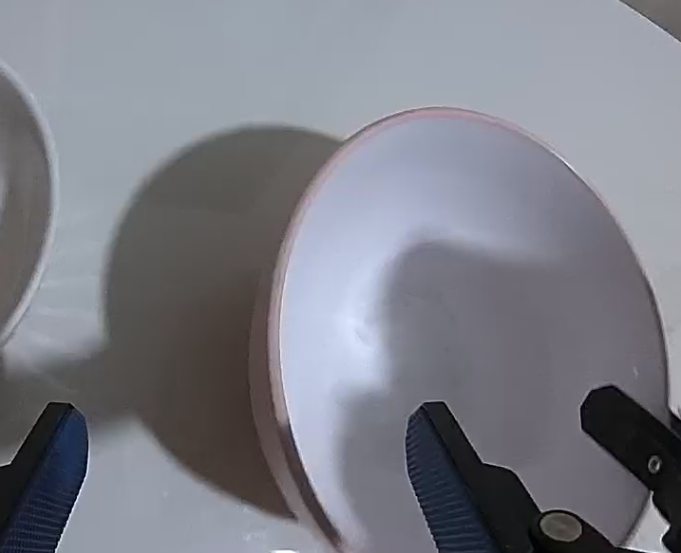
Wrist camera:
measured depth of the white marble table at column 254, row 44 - 252mm.
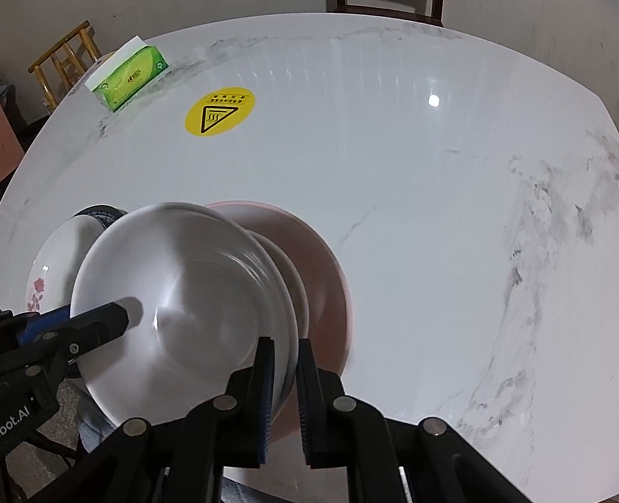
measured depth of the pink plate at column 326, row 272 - 162mm.
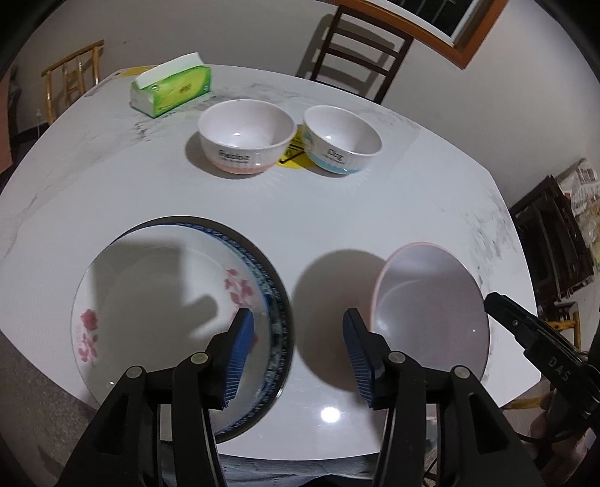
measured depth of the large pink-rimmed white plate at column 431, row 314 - 213mm.
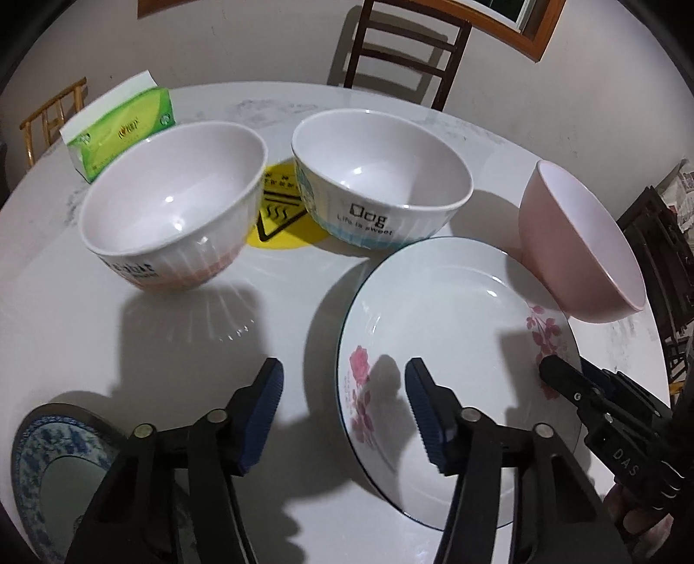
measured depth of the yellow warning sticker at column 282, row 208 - 185mm.
